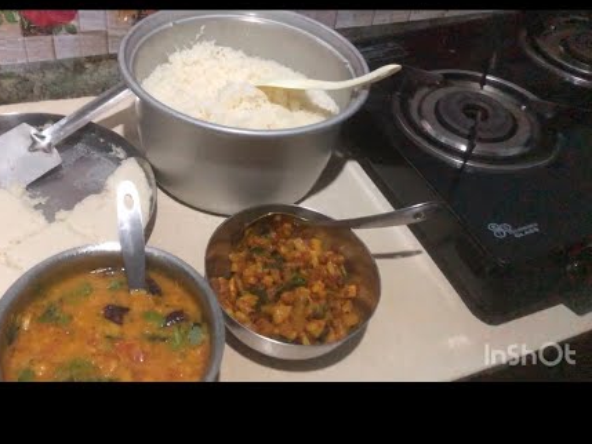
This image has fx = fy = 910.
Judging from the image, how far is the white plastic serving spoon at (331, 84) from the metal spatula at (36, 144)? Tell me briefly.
~29.3 cm

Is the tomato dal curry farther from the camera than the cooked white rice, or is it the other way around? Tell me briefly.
The cooked white rice.

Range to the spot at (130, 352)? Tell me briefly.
Estimated at 72.7 cm.

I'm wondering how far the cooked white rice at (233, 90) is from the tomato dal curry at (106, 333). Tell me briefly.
Roughly 27.2 cm in a straight line.

